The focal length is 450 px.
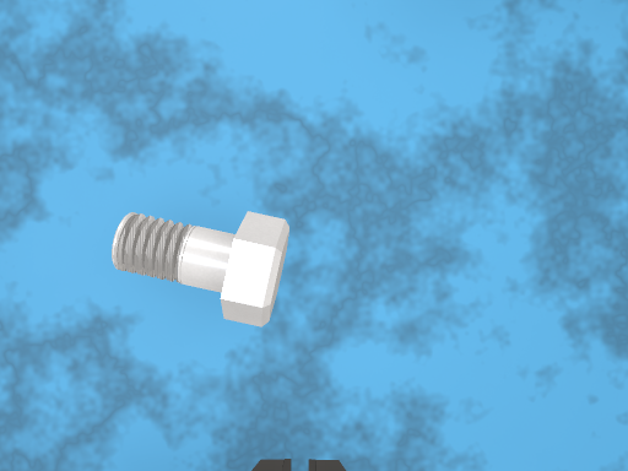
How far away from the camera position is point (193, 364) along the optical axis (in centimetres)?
16.3

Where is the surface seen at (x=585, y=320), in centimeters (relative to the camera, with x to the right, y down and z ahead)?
(9.9, 3.1, 16.4)

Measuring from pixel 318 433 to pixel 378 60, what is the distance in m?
0.137

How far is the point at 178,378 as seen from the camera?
0.536 ft

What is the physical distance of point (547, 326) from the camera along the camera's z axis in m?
0.164

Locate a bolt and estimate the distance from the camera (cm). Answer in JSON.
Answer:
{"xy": [210, 259], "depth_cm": 13.8}

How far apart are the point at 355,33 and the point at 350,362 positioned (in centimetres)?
11.9

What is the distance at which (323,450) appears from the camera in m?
0.164

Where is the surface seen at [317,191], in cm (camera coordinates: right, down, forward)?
(0.1, -1.6, 16.3)

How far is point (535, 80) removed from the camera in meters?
0.164

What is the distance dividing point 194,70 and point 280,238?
7.3 cm

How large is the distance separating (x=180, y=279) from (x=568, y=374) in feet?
0.462

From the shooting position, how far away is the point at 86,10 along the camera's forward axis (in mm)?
163

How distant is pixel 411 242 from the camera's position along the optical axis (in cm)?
16.4

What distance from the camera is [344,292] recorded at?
0.164 m
